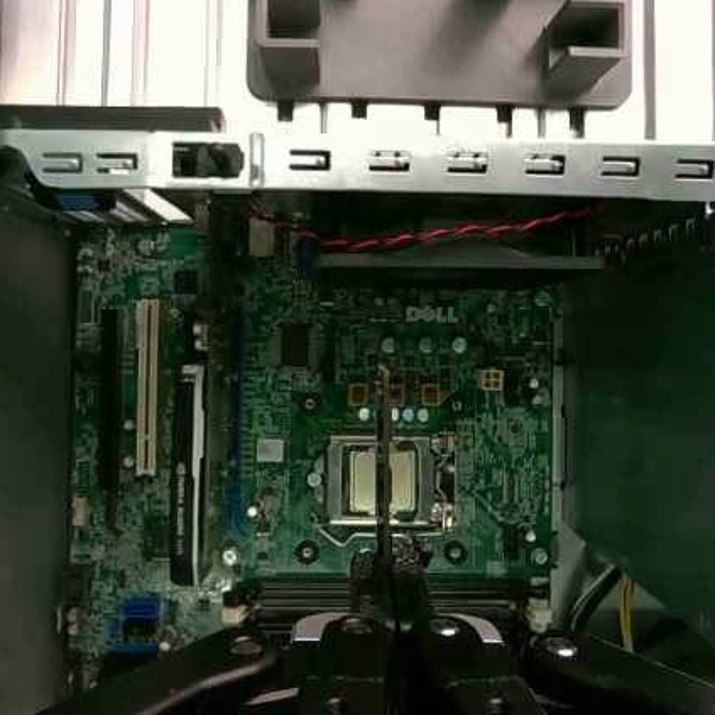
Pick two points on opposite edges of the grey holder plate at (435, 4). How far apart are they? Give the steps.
Physical size ~ 18.1 cm
Opposite edges: (252, 5), (627, 5)
Size in the image = 627 - 252 = 375 px
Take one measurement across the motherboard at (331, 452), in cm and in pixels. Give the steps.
Physical size ~ 24.2 cm
Opposite edges: (75, 449), (552, 456)
Size in the image = sqrt((552 - 75)**2 + (456 - 449)**2) = 477 px
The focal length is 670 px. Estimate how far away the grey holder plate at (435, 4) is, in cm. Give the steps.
Distance = focal length * physical size / size in the image = 670 * 18.1 / 375 = 32.3 cm
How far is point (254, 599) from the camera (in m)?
0.33
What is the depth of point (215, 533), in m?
0.28
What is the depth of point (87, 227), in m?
0.34
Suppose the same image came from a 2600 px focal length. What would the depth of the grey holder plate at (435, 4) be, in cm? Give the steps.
Distance = focal length * physical size / size in the image = 2600 * 18.1 / 375 = 125.5 cm
